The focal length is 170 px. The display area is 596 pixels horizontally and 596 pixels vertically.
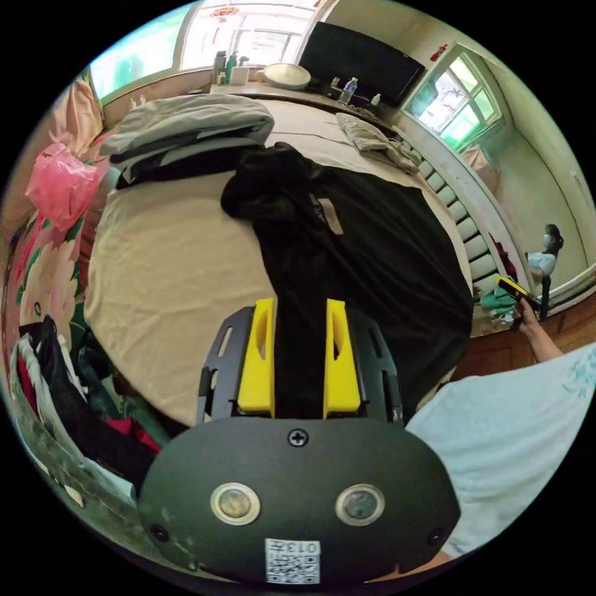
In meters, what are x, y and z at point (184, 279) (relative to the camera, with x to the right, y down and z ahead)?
(-0.157, -0.032, 0.205)

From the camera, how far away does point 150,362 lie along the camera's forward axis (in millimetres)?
164

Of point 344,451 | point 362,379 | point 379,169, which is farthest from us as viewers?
point 379,169

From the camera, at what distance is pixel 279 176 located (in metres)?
0.255

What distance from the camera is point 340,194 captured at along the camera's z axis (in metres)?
0.333

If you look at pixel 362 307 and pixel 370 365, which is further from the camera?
pixel 362 307

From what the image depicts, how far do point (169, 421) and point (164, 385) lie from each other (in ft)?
0.163

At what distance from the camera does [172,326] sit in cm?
18.6

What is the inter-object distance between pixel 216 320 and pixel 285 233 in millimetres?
162

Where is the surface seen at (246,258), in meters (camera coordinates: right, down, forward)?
(-0.077, -0.064, 0.238)

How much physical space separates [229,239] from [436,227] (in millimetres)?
601

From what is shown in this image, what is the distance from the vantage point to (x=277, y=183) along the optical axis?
26.2 centimetres

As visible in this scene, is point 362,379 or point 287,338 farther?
point 287,338

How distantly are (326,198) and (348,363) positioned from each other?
34.0 centimetres

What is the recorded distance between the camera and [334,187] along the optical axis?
0.334m

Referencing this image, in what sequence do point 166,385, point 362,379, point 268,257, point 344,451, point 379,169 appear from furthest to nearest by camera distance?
point 379,169 → point 268,257 → point 166,385 → point 362,379 → point 344,451

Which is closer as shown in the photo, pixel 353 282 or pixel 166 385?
pixel 166 385

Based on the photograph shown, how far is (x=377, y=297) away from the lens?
272 mm

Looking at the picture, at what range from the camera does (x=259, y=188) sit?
0.250 meters

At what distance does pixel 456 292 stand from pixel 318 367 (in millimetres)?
405

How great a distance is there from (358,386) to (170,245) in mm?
287

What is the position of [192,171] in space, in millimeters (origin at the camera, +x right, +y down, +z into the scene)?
(-207, -251, 239)

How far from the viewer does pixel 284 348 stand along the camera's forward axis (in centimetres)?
21.4
